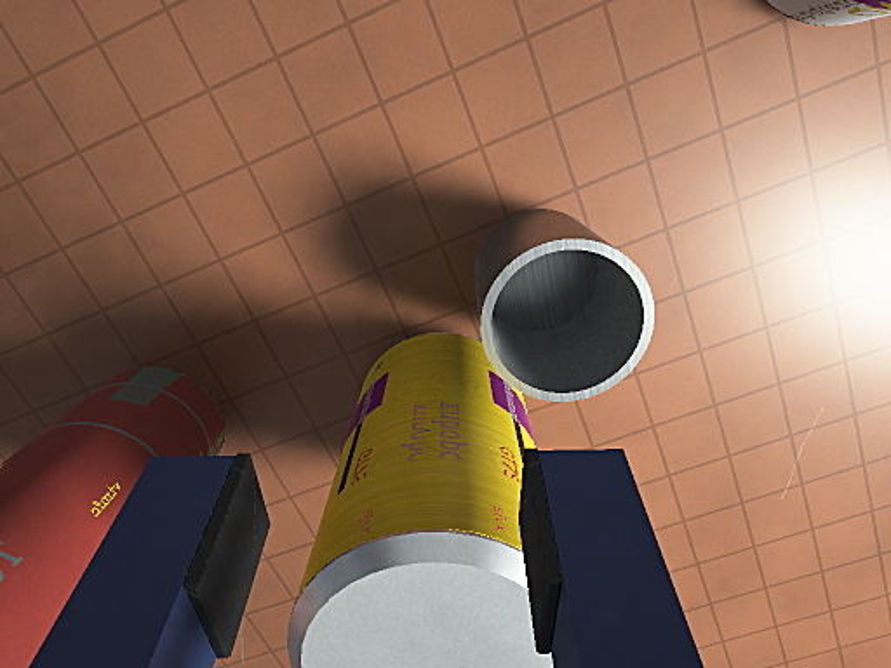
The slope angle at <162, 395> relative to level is 90 degrees.
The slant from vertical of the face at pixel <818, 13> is 0 degrees.
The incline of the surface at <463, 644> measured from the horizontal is 0 degrees.
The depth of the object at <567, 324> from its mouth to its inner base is 52 mm.
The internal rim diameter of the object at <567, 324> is 44 mm.
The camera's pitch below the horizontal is 69 degrees.
